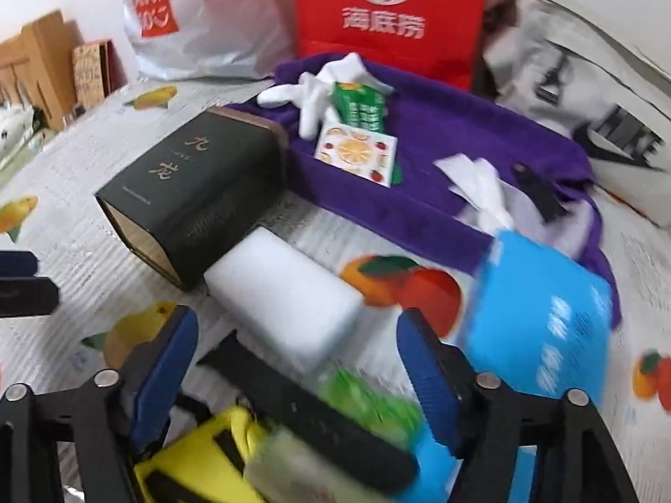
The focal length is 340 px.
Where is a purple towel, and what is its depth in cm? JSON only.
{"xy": [434, 122], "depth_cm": 33.7}
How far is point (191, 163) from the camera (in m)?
0.21
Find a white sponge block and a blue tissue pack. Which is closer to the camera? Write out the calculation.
White sponge block: at (301, 309), depth ≈ 17.2 cm
Blue tissue pack: at (535, 326), depth ≈ 12.4 cm
Depths: 12.4 < 17.2
Closer: blue tissue pack
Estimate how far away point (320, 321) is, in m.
0.17
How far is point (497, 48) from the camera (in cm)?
30.4
